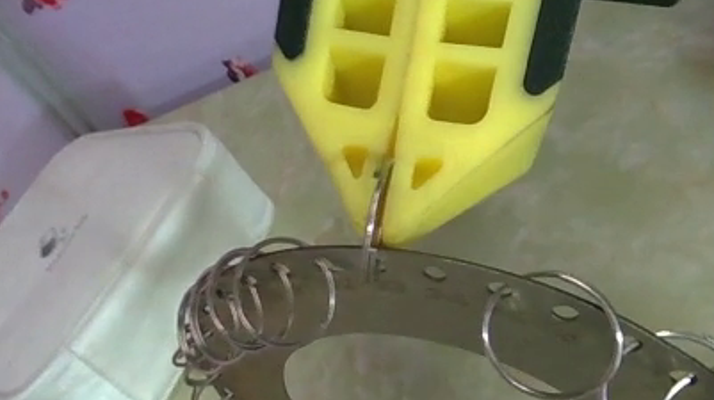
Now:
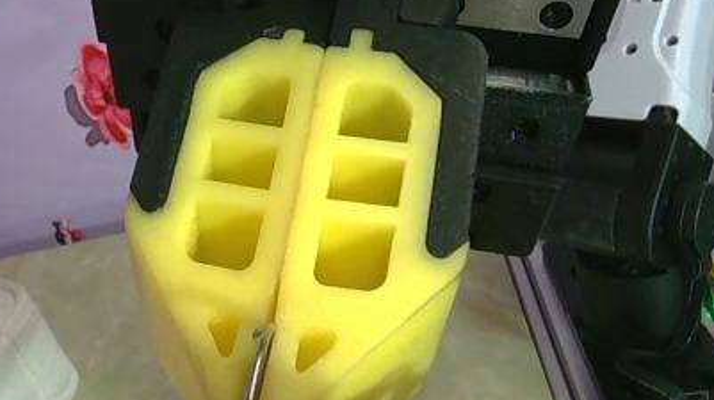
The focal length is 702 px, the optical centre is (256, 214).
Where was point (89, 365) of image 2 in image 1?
[281, 191]
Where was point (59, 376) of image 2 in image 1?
[255, 205]
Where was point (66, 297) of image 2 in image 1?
[249, 132]
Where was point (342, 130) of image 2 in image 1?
moved
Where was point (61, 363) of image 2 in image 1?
[254, 193]
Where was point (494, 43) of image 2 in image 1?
moved
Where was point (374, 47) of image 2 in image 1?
moved
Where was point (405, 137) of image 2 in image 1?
moved
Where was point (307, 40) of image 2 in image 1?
moved
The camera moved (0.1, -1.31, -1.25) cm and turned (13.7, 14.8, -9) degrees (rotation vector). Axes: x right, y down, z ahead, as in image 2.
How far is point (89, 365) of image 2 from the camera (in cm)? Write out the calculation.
In image 1: (281, 191)
Lens distortion: small
With the camera's turn undone = (281, 191) rotated by (-13.7, -14.8, 9) degrees = (85, 352)
Disparity in y = 352 - 365 = -13 px
Pixels from centre = 352 - 214 = 138 px
Depth = (focal length × move down - pixels from centre × move ahead) / disparity = (702 × (-1.31) - 138 × (-1.25)) / (-13) = (-919.62 - (-172.5)) / (-13) = -747.12 / (-13) = 57.5 cm
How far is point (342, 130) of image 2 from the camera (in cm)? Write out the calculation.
In image 1: it moved, so can't triangulate
Depth ≈ 11.3 cm
